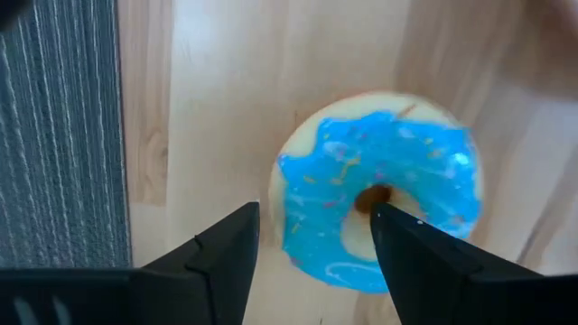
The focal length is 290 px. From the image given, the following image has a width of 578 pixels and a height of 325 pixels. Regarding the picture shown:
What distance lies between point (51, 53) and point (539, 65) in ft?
0.66

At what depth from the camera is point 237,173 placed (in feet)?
0.45

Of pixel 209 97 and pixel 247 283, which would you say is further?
pixel 209 97

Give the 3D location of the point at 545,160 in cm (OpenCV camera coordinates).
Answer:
(11.8, -0.3, 13.5)

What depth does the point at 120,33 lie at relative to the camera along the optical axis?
0.12m

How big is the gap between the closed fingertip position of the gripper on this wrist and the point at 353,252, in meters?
0.03

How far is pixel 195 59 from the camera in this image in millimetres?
119

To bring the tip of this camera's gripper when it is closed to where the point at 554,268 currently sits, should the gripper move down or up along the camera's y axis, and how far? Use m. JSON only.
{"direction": "down", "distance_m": 0.036}

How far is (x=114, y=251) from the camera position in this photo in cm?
14.9

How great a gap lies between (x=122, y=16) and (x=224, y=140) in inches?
2.44

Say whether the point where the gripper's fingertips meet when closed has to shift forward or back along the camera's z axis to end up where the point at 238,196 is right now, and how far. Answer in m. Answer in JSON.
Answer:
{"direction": "forward", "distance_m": 0.030}

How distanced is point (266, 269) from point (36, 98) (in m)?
0.13

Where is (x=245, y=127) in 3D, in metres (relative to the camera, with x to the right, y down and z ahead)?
(-0.020, -0.017, 0.129)

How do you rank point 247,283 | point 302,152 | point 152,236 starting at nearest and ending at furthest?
1. point 247,283
2. point 302,152
3. point 152,236

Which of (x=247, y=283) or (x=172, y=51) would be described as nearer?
(x=247, y=283)

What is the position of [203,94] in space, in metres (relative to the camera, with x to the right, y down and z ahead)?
(-0.037, -0.030, 0.124)

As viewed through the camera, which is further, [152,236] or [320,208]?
[152,236]

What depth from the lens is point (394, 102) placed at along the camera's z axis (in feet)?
0.36

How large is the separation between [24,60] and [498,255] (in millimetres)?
239

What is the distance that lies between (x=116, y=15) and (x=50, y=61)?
1.37 inches

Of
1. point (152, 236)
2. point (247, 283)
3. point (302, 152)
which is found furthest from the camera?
point (152, 236)

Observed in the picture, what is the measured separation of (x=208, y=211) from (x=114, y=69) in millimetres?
74

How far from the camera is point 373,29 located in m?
0.12

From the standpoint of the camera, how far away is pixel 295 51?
0.12 metres

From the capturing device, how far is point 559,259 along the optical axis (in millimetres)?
154

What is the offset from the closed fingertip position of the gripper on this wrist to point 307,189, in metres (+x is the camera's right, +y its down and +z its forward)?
(-0.004, -0.010, 0.003)

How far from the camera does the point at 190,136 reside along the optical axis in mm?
130
